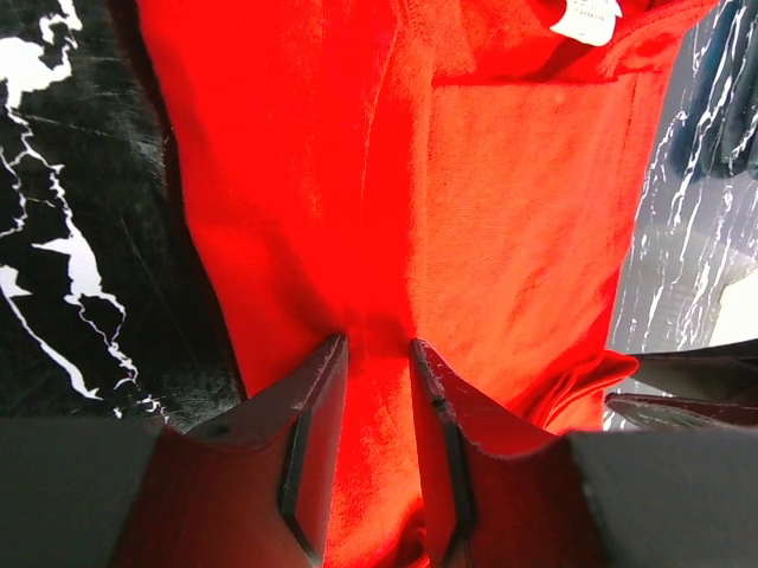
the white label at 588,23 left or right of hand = right
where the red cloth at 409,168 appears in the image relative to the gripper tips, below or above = above
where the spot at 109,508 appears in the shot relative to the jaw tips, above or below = below
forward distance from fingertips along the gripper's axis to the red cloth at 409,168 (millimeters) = 35
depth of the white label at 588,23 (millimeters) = 164
